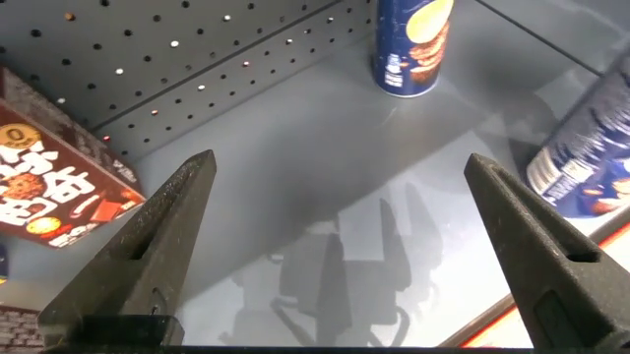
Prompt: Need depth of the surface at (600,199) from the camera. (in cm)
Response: approx. 21.7 centimetres

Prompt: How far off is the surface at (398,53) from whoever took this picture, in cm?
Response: approx. 27.5 centimetres

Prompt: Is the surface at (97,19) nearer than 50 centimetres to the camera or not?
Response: yes

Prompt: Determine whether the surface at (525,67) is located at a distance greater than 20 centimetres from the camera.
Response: yes

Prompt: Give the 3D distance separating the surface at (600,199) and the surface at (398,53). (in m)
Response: approx. 0.179 metres

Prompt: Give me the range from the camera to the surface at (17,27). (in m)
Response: approx. 0.205 metres

